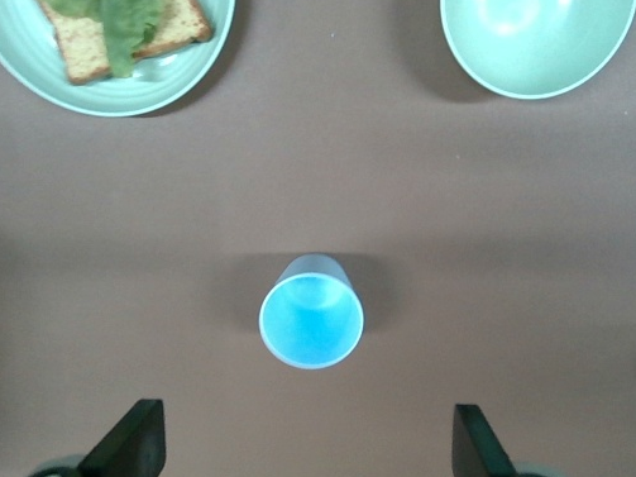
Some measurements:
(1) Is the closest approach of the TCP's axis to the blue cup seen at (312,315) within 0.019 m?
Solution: No.
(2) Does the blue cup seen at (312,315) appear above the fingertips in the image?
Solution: Yes.
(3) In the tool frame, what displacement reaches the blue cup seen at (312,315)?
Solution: 0.015 m to the left, 0.026 m down, 0.275 m forward.
